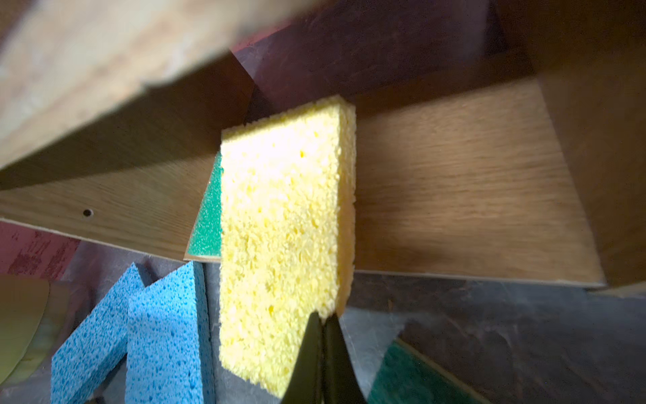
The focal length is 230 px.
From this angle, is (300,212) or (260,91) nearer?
(300,212)

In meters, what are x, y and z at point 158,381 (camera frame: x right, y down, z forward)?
(-0.132, 0.144, 0.189)

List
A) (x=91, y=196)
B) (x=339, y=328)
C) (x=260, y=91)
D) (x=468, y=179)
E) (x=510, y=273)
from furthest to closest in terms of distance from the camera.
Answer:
(x=260, y=91) > (x=91, y=196) > (x=468, y=179) > (x=510, y=273) > (x=339, y=328)

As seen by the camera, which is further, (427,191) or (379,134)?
(379,134)

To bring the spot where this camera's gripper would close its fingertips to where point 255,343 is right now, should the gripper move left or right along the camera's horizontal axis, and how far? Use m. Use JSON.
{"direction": "left", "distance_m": 0.029}

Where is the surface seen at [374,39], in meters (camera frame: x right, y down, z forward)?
(0.068, -0.177, 0.272)

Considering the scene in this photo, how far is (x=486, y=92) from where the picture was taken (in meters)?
0.16

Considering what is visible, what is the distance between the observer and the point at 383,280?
0.525 feet

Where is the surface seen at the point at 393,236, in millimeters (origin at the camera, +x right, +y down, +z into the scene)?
(50, 24, 148)

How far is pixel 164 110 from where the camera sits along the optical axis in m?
0.23

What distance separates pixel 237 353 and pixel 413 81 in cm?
21.9

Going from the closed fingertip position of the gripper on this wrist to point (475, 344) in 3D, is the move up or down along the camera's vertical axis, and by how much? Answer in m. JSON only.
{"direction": "down", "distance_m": 0.026}

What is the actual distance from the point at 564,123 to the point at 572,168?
0.02m

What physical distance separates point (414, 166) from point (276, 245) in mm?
112

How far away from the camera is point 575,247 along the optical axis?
4.25 inches

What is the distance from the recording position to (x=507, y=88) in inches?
5.98

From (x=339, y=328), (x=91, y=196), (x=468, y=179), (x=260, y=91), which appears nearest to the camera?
(x=339, y=328)

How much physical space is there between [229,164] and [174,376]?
0.18 m

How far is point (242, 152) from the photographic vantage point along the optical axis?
0.12 m

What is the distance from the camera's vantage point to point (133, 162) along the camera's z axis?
201 mm

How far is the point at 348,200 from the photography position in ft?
0.32

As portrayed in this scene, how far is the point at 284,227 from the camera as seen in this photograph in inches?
4.06

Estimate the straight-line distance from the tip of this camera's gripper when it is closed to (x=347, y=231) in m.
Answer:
0.04

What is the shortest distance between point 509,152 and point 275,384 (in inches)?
6.84

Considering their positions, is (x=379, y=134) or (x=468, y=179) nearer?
(x=468, y=179)

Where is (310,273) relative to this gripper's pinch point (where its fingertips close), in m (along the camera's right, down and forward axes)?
(-0.002, -0.020, 0.001)

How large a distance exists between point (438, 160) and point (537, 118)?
0.06 metres
